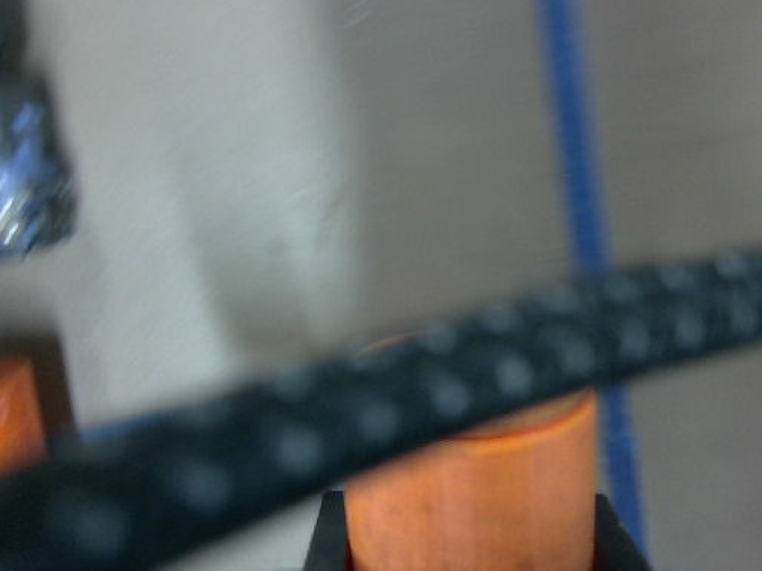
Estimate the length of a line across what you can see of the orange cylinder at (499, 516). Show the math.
Actual size: about 4.2 cm
Endpoints: (347, 516), (593, 516)
Size in the image = 593 - 347 = 246 px
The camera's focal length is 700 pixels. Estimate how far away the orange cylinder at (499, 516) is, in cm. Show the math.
Distance = focal length * actual size / size in the image = 700 * 4.2 / 246 = 12.0 cm
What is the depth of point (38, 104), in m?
0.18
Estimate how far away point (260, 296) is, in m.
0.20
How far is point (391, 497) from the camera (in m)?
0.11
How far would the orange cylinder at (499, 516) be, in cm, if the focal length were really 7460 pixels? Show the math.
Distance = focal length * actual size / size in the image = 7460 * 4.2 / 246 = 127.4 cm
